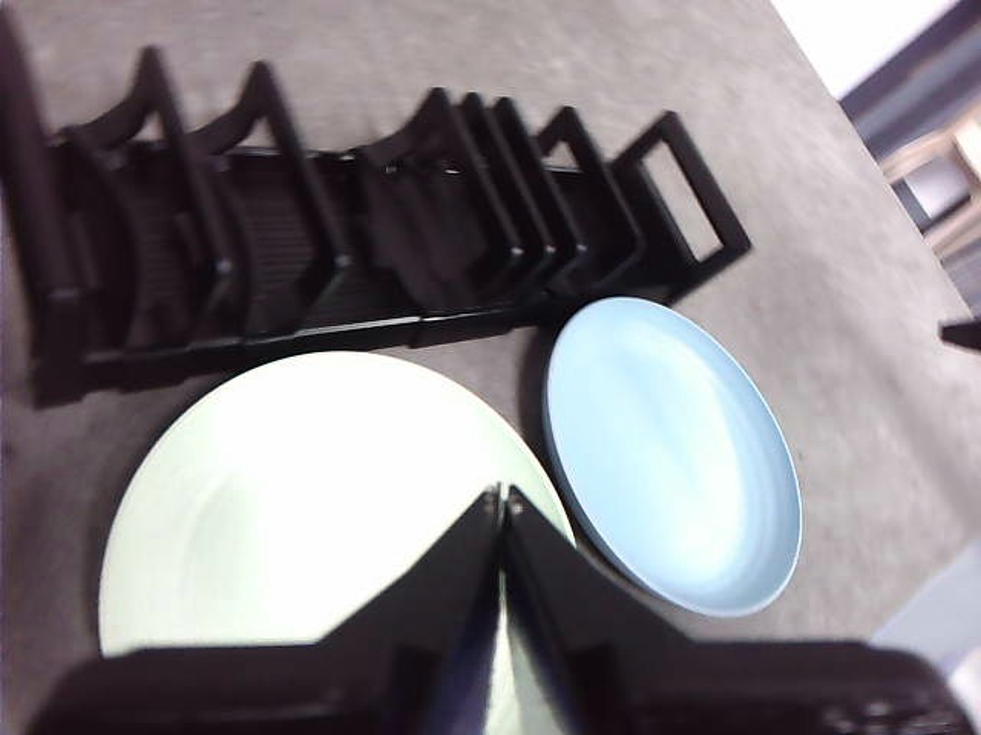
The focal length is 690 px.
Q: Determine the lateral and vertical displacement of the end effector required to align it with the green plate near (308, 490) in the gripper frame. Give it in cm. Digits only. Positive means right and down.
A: -8.5, 8.5
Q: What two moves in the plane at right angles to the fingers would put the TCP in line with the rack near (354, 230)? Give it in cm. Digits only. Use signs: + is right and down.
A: -8.2, -0.9
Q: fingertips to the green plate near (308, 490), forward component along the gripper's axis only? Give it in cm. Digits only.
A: 16.0
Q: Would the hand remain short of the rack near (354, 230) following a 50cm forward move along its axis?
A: no
